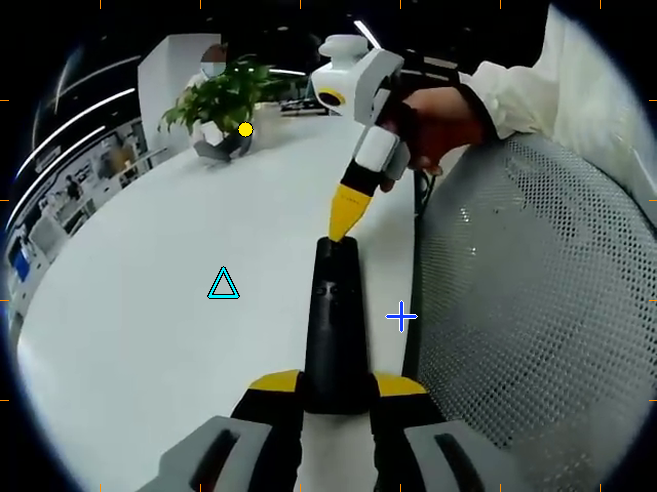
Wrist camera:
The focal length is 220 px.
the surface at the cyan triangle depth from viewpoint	18.2 centimetres
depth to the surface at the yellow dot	48.8 centimetres
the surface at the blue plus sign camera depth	15.5 centimetres
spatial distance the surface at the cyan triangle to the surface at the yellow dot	52.6 centimetres
